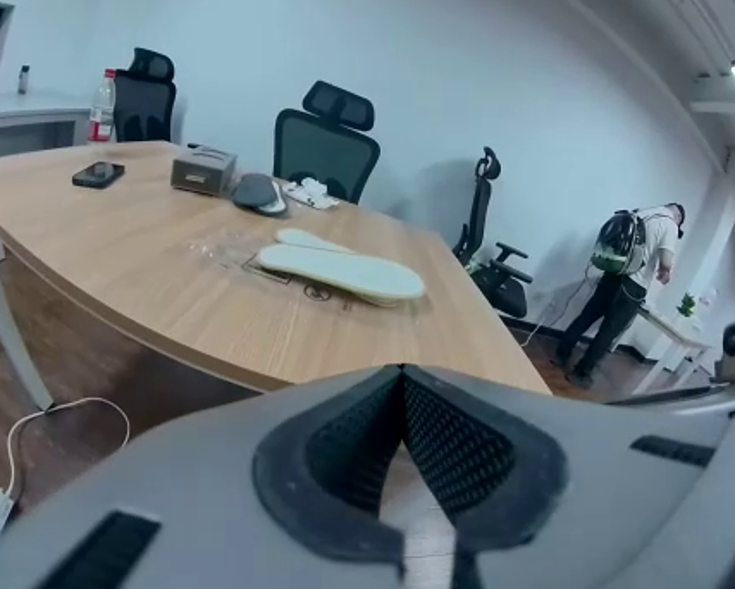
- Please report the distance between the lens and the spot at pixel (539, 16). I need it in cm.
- Approximately 90.7 centimeters.
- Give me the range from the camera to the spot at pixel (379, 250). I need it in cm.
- Approximately 61.8 centimeters.
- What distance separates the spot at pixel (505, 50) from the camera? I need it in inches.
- Approximately 43.1 inches.
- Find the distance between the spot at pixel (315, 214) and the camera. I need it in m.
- Approximately 0.676 meters.
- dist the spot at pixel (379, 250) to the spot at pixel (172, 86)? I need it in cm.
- Approximately 179.0 centimeters.
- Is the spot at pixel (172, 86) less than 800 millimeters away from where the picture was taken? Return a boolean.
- False
